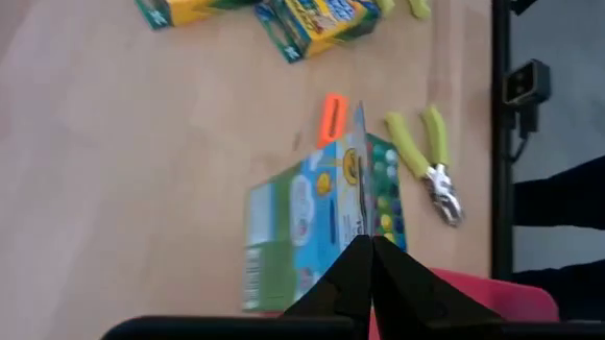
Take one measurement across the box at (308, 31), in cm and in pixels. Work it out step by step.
True span ≈ 11.7 cm
Endpoints: (267, 31), (371, 31)
Span in pixels = 371 − 267 = 104 px
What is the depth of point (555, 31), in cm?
193.9
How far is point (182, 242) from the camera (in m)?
0.273
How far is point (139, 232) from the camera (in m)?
0.265
